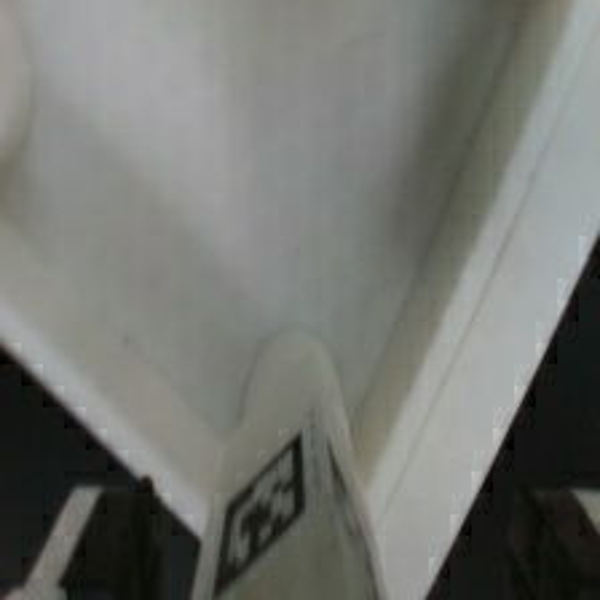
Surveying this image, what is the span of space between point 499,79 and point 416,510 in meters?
0.08

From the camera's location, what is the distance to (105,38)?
12.7 centimetres

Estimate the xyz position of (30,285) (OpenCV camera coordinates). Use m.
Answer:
(-0.082, -0.002, 0.128)

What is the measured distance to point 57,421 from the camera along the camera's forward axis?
0.475 feet

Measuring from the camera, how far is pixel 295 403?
0.11m

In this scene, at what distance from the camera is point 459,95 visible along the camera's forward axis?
0.435 feet

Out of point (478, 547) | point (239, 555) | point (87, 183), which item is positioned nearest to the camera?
point (239, 555)

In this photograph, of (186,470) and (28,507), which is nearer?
(186,470)

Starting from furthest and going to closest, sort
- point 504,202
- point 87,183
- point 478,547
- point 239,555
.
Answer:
1. point 478,547
2. point 87,183
3. point 504,202
4. point 239,555

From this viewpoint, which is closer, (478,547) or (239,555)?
(239,555)

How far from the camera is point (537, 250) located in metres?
0.11

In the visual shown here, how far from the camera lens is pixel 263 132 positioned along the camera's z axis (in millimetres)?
133

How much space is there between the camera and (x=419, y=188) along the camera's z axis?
5.36 inches

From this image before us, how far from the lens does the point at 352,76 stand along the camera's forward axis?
0.13m

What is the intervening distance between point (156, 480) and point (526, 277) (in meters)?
0.11

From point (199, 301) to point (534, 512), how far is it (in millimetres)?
100

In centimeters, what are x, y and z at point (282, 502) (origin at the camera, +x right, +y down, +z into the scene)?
(-0.4, 2.3, 8.4)

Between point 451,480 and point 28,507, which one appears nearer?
point 451,480

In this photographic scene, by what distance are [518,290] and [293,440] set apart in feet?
0.22

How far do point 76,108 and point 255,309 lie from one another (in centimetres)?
6.5

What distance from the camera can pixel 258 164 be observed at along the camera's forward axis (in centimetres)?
13.4

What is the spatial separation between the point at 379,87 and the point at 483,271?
0.04m

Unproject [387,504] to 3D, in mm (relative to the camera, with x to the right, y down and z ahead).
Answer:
(24, 34, 122)
